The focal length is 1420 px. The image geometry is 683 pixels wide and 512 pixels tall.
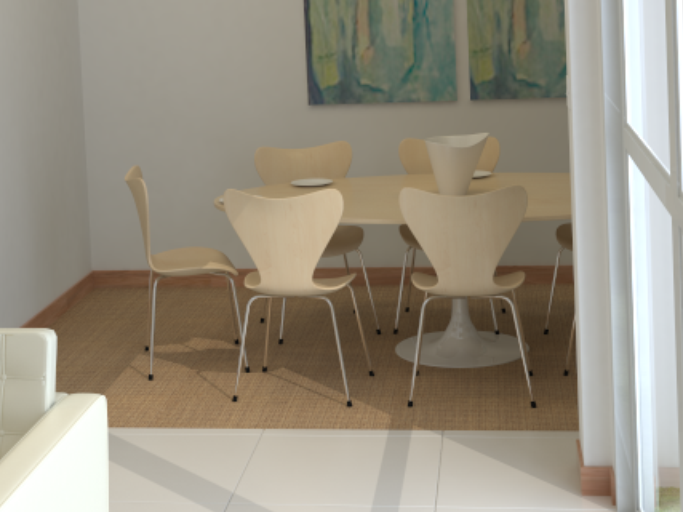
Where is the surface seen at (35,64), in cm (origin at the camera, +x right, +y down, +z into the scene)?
(-159, -98, 724)

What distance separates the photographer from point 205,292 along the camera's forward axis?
8.09 metres

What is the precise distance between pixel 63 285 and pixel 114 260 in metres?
0.57

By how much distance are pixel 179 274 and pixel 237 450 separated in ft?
3.87

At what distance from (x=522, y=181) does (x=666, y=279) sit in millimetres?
3302

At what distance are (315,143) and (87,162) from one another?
134 centimetres

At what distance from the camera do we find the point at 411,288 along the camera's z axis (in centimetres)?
800

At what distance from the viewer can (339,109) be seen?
7935mm

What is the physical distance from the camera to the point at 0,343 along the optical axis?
3.59 m

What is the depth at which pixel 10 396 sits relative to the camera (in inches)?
141

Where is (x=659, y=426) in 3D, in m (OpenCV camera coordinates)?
(0.85, 0.45, 3.98)

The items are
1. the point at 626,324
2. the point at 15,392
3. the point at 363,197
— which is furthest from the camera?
the point at 363,197

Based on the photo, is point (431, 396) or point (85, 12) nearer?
point (431, 396)

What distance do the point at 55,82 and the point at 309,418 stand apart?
2716 millimetres

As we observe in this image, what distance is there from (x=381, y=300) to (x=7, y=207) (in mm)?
2110

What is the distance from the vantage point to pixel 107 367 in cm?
667

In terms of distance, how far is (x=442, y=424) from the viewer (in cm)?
573

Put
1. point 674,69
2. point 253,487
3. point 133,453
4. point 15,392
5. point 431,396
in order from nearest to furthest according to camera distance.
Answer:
1. point 674,69
2. point 15,392
3. point 253,487
4. point 133,453
5. point 431,396

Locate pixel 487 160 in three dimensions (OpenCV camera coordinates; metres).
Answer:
(0.74, -0.48, 7.25)

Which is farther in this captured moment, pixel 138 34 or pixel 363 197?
pixel 138 34

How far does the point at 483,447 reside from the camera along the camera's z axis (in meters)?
5.45

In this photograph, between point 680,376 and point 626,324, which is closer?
point 680,376

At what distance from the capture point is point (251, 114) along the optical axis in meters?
7.99
